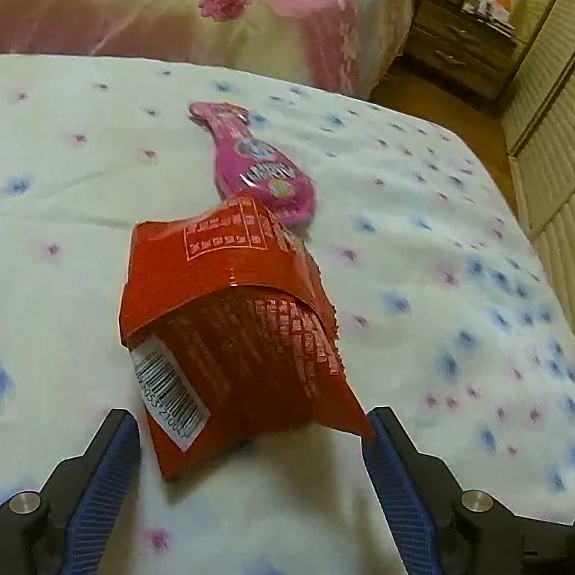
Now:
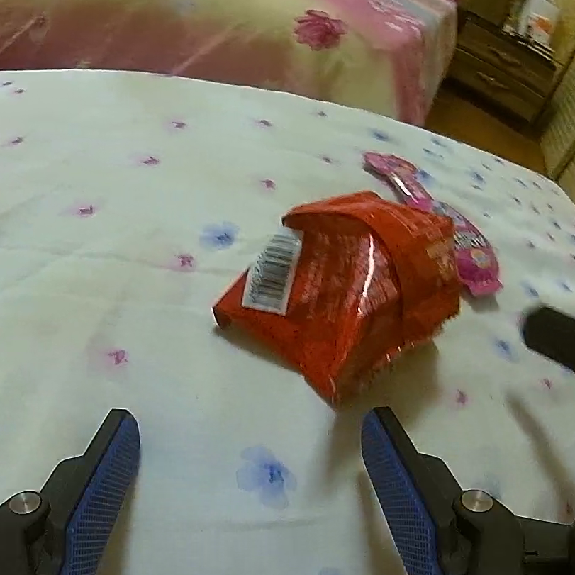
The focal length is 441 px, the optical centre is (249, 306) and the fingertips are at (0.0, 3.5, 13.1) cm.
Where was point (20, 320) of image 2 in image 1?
out of view
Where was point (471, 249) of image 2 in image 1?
[272, 180]
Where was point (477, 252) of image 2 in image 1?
[279, 182]
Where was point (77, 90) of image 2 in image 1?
out of view
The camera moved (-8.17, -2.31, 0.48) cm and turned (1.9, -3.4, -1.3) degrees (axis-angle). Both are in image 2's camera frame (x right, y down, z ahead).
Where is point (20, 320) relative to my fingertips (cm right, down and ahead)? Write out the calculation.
Same point in image 1: out of view, so can't triangulate
Estimated depth ≈ 13.4 cm
Right of the camera ≈ -7.7 cm
Down from the camera ≈ 0.5 cm
Offset = (right, down, depth) − fingertips = (-7.7, 0.5, 13.4) − (0.0, 3.5, 13.1) = (-7.7, -3.0, 0.3) cm
Between the fingers? no
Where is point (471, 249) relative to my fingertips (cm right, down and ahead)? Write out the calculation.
Same point in image 1: (272, 180)
Lens distortion: too large to triangulate
Estimated depth ≈ 18.9 cm
Right of the camera ≈ 10.6 cm
Down from the camera ≈ -2.7 cm
Offset = (right, down, depth) − fingertips = (10.6, -2.7, 18.9) − (0.0, 3.5, 13.1) = (10.6, -6.2, 5.8) cm
Between the fingers? no
